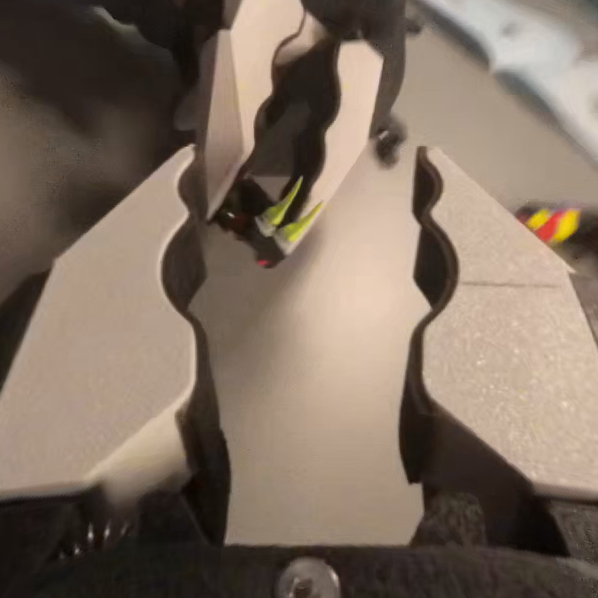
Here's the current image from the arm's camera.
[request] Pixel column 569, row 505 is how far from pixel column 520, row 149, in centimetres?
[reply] 31.1 centimetres
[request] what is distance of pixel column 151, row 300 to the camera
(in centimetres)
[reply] 9.0 centimetres
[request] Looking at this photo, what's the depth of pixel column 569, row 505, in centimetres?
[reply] 6.5 centimetres
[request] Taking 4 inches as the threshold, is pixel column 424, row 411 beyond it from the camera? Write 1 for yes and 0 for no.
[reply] 0
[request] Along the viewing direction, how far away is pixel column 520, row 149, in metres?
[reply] 0.333 metres
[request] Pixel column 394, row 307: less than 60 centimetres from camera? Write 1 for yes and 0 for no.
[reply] 1
